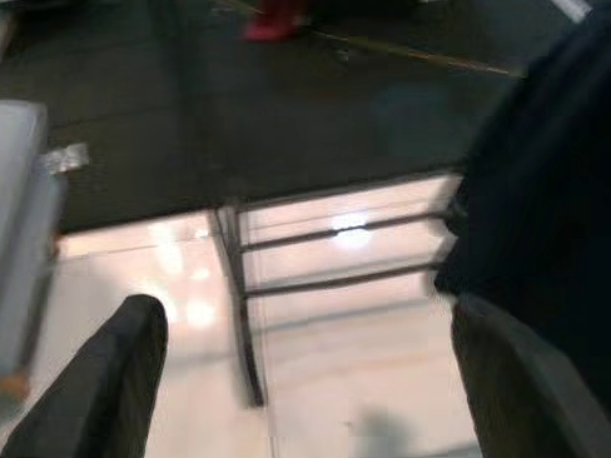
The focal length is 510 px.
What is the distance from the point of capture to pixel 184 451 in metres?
0.810

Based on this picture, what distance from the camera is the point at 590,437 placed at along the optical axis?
66 millimetres

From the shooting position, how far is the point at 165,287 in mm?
1038

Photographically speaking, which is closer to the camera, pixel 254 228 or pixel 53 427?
pixel 53 427

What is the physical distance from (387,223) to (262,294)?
269 mm

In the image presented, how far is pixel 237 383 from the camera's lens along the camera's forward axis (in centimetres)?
88.0

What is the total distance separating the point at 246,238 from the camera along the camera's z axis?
110.8 cm

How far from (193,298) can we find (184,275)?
0.065m

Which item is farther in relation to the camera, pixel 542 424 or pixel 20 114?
pixel 20 114

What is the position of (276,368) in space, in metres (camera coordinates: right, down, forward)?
(-0.053, 0.249, 0.894)

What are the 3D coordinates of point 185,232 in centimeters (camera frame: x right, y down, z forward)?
(-27.0, 0.8, 114.0)

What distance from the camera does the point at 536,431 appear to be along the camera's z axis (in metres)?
0.075

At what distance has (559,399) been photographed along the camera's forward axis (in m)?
0.072

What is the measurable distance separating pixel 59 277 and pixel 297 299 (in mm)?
534

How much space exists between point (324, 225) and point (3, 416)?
2.359ft

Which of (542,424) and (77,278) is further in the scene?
(77,278)

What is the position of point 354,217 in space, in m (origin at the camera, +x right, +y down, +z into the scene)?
(0.105, -0.024, 1.119)

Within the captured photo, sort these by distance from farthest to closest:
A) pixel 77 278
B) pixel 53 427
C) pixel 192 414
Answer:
pixel 77 278 > pixel 192 414 > pixel 53 427

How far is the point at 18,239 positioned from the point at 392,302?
2.191 ft

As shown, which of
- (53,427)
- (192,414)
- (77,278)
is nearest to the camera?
(53,427)

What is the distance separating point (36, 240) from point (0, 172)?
15.5 centimetres

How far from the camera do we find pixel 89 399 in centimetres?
6.7

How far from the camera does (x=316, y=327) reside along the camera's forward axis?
0.941 metres
